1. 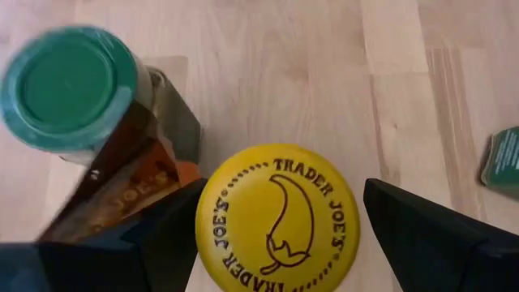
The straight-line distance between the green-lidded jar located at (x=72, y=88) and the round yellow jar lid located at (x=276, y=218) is 7.6 centimetres.
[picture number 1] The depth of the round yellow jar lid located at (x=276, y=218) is 7.3 centimetres.
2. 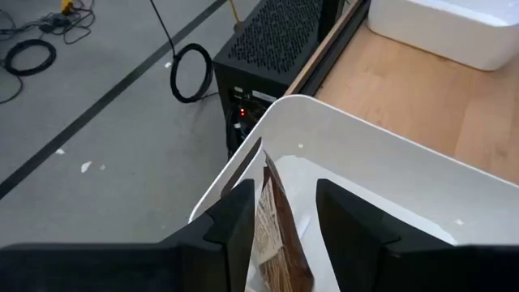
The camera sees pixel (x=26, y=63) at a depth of 155.4 centimetres.
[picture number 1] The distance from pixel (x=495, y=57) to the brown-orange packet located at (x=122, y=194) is 27.5 centimetres.
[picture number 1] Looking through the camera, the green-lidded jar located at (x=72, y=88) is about 8.3 centimetres away.
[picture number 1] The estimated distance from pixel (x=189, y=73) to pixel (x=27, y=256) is 18.3 centimetres.
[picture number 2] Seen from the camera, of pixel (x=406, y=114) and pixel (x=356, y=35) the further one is pixel (x=356, y=35).
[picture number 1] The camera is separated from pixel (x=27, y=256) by 3.5 centimetres.
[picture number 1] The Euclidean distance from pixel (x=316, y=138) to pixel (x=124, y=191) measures 13.4 centimetres.
